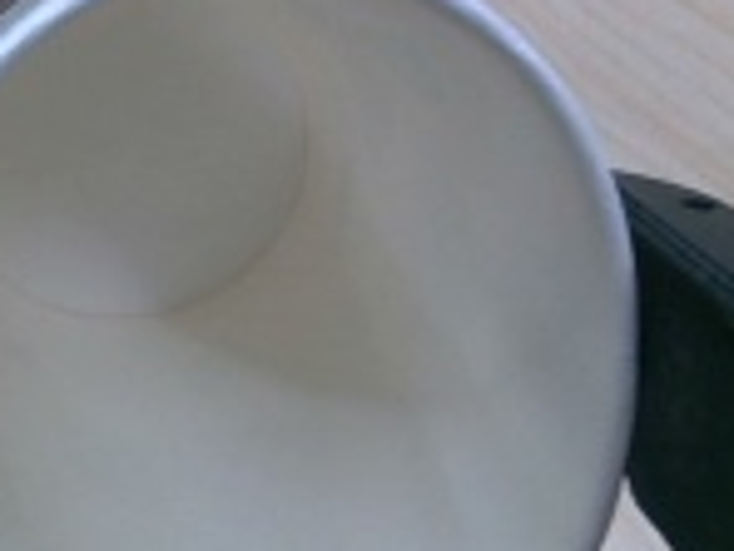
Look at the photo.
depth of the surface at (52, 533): 10cm
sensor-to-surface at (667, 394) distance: 9cm
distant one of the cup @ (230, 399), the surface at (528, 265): the cup @ (230, 399)
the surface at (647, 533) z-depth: 22cm
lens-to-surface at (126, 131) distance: 14cm
